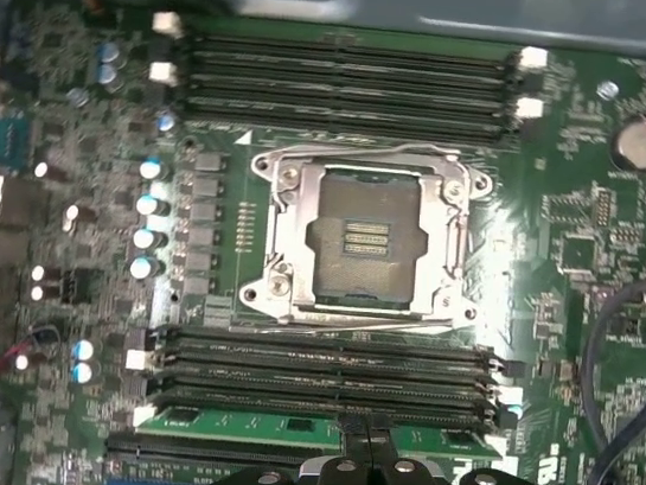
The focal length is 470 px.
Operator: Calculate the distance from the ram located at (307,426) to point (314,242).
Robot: About 7.5cm.
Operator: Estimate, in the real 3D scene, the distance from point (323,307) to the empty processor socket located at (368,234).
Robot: It's about 3.6cm.
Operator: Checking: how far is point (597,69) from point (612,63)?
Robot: 0.7cm
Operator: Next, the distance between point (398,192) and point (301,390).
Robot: 9.3cm
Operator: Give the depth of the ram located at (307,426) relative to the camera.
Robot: Maybe 18.4cm.
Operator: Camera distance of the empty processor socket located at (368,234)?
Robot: Looks like 19.8cm.
